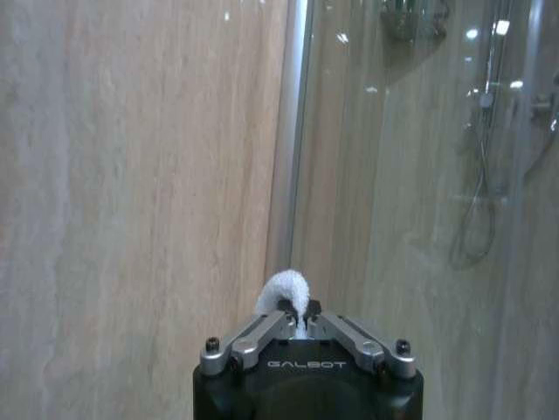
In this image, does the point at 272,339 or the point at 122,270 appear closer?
the point at 272,339

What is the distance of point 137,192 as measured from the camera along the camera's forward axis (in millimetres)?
294

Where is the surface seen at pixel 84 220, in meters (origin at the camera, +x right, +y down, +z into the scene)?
(-0.180, 0.005, 0.256)

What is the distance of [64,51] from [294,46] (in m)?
0.346

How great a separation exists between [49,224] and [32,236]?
13mm

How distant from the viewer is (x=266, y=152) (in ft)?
1.544

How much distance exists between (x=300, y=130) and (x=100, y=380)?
375 mm

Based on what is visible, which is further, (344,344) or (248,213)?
(248,213)

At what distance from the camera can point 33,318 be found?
0.232 m

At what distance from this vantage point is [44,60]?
0.223 metres

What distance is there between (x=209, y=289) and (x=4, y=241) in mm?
214

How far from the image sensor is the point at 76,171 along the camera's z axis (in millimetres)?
247

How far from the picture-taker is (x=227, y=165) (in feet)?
1.301

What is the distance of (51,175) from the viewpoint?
23.3cm

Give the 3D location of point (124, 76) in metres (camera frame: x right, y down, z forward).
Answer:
(-0.154, -0.099, 0.273)

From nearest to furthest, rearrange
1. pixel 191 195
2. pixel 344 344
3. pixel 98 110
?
pixel 344 344 → pixel 98 110 → pixel 191 195

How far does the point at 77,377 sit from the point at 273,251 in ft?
0.969

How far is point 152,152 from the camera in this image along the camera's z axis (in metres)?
0.304

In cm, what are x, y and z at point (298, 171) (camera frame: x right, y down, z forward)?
(2.5, -5.3, 48.5)

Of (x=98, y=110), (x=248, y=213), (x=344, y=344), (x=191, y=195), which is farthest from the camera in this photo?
(x=248, y=213)

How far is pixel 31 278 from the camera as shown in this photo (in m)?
0.228

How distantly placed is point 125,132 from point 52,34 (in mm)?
76

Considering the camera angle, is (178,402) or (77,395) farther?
(178,402)
